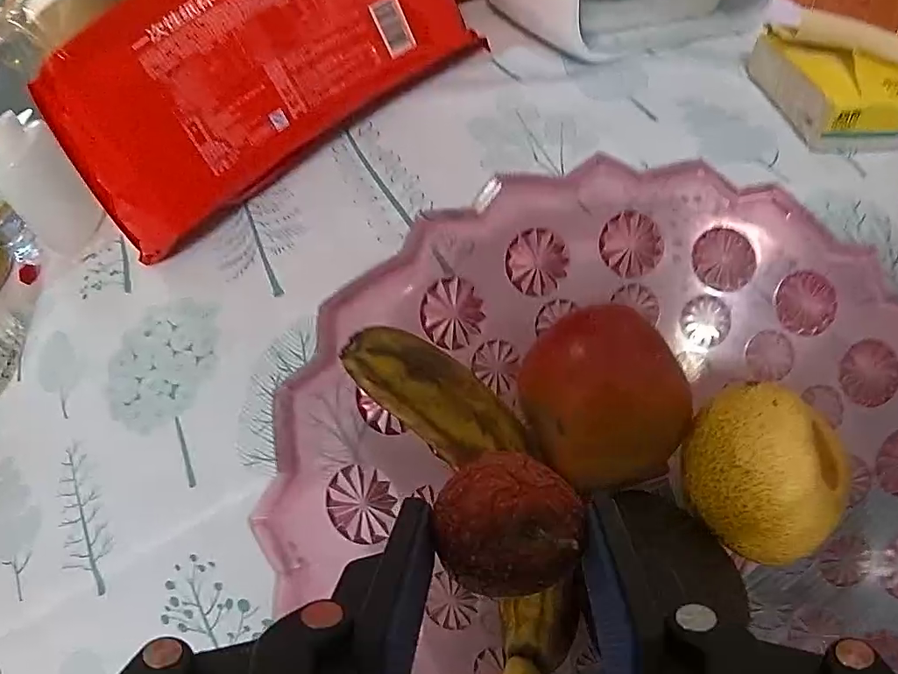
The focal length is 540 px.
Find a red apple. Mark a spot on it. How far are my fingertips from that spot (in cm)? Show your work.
Where the fingertips would meet: at (498, 520), depth: about 13.1 cm
Red apple: at (604, 394), depth: about 18.0 cm
Forward = object depth - fingertip depth = 18.0 - 13.1 = 4.9 cm
Right of the fingertips: about 3.6 cm
Down from the fingertips: about -3.0 cm
Total distance = sqrt(forward^2 + right^2 + down^2) = sqrt(4.9^2 + 3.6^2 + (-3.0)^2) = 6.8 cm
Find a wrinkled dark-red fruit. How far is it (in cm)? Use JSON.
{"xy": [507, 523], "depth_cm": 10.6}
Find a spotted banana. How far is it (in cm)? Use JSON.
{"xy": [433, 394], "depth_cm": 17.9}
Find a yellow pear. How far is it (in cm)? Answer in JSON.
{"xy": [766, 473], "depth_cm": 15.4}
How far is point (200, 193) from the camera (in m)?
0.28
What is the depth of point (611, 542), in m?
0.10
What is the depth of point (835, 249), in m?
0.20
